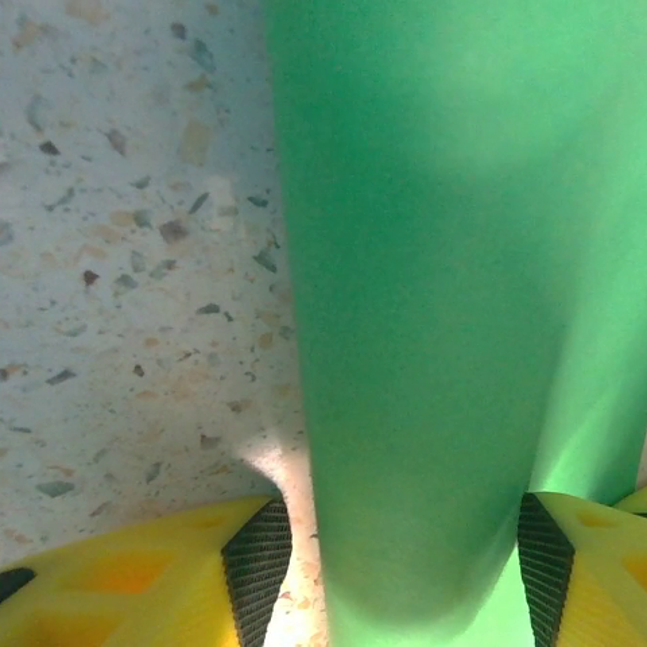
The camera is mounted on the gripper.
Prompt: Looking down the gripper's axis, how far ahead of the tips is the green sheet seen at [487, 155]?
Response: Around 1.2 centimetres

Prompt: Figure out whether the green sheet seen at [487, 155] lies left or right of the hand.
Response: Right

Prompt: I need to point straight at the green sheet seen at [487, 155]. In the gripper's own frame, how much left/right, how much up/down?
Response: Right 1.3 centimetres and up 6.0 centimetres

